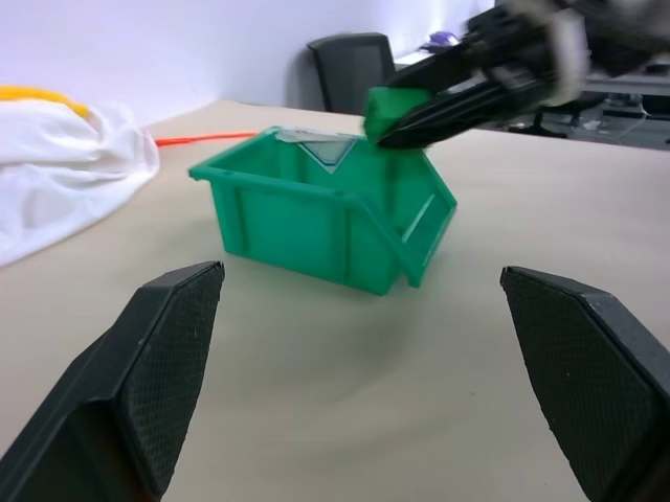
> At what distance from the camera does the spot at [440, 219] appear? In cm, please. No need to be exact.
33cm
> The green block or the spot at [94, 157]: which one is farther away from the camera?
the spot at [94, 157]
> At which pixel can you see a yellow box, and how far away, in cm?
I can't see the yellow box here.
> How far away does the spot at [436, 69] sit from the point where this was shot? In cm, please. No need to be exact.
25cm
